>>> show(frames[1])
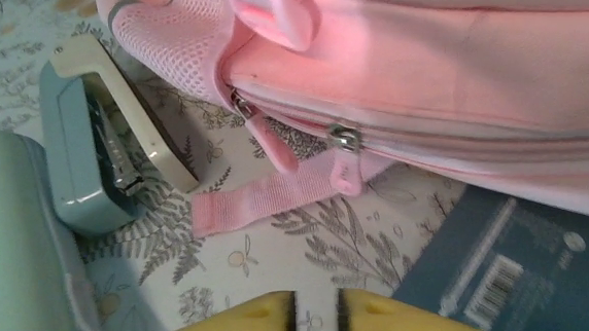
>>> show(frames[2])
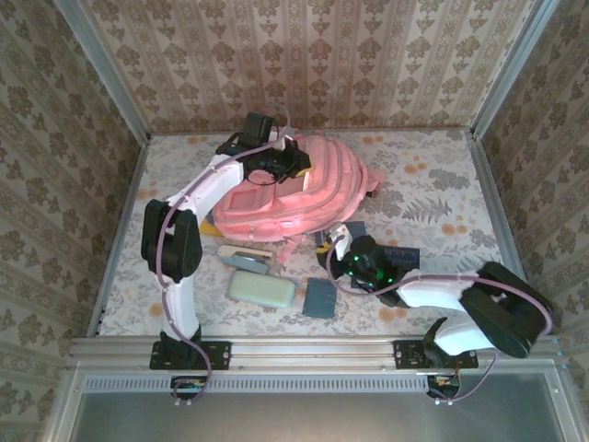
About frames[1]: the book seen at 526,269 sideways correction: right 3 inches
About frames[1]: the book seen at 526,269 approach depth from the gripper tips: 2 inches
